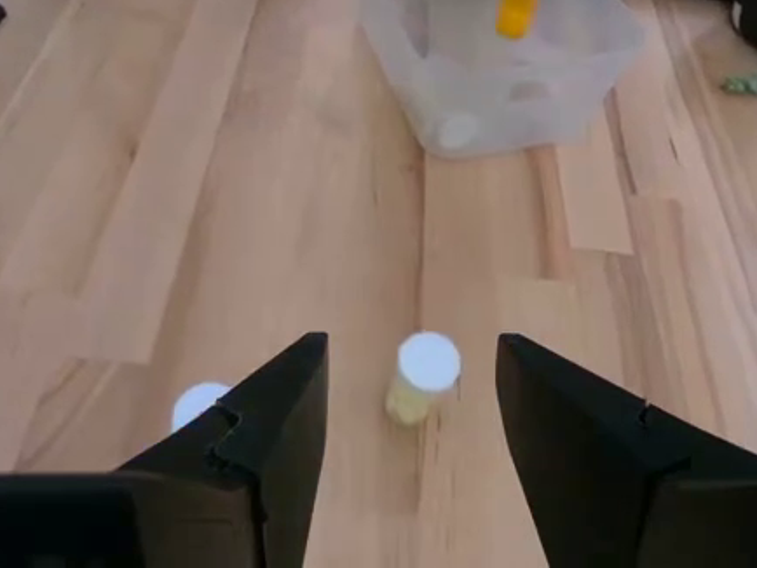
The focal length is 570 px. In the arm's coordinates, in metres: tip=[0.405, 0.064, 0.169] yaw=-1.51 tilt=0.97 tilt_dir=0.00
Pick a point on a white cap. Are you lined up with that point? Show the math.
White cap: pixel (429, 365)
Going straight down, the gripper lands at: (352, 524)
Gap right in the picture: about 0.026 m
Gap up in the picture: about 0.051 m
Picture right, in the arm's axes = (cos(yaw), sin(yaw)) = (cos(-1.51), sin(-1.51)) = (0.061, -0.998)
Picture up, in the arm's axes = (-sin(yaw), cos(yaw)) = (0.998, 0.061)
Move = gap right * picture right + gap up * picture up = 0.026 * (0.061, -0.998) + 0.051 * (0.998, 0.061) = (0.052, -0.023) m
Goal = tip + move = (0.405, 0.064) + (0.052, -0.023) = (0.457, 0.041) m
Length of the move = sqrt(0.052^2 + (-0.023)^2) = 0.057 m
Lined up (within 0.02 m)? 0.057 >= 0.02, so no
